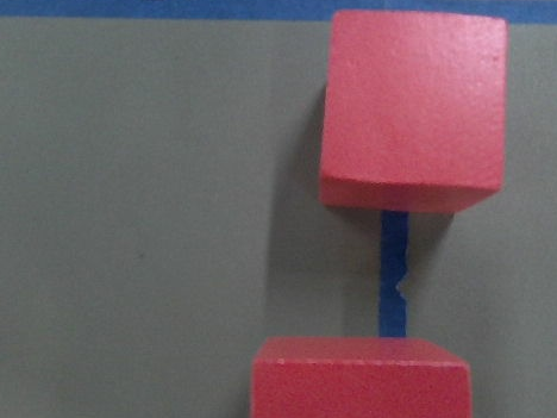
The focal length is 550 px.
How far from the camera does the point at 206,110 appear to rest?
20.9cm

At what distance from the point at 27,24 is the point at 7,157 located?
2.11 inches

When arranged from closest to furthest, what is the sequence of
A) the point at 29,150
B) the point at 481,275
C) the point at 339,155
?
the point at 339,155 → the point at 481,275 → the point at 29,150

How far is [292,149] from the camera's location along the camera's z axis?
0.20 meters

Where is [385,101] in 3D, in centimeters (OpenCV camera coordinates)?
(3.0, -3.0, 15.2)

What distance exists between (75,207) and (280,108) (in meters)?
0.09

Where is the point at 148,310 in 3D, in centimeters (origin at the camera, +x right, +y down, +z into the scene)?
(-4.7, 3.7, 20.1)

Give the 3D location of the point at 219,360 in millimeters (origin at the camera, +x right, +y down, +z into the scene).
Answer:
(-21, 54, 196)

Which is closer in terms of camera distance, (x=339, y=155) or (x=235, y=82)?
(x=339, y=155)

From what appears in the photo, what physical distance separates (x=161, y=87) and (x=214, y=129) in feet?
0.09

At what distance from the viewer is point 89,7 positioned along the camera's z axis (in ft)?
0.72

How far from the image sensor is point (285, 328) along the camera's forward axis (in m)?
0.20

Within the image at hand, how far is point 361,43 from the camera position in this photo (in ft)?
0.51

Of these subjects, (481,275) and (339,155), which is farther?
(481,275)

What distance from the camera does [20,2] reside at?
8.73 inches

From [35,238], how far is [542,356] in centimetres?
18.7

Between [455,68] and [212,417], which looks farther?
[212,417]

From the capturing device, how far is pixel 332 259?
197 mm

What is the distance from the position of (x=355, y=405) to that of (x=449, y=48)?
0.326ft

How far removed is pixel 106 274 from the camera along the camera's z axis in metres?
0.20

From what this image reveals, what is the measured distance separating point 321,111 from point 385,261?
0.06 metres

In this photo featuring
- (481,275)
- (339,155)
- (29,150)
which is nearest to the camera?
(339,155)

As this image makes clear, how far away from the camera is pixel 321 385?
0.12m
